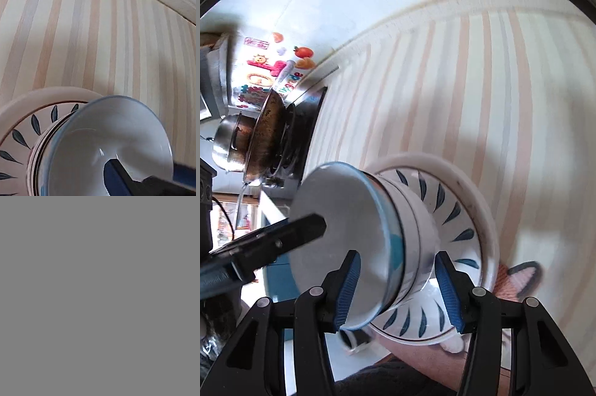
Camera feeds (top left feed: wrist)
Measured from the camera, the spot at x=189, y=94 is 36.3 centimetres away.
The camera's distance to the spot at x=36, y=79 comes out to 23.2 centimetres.
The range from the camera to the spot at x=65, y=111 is 19.9 centimetres.
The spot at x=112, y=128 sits 15.2 centimetres from the camera.
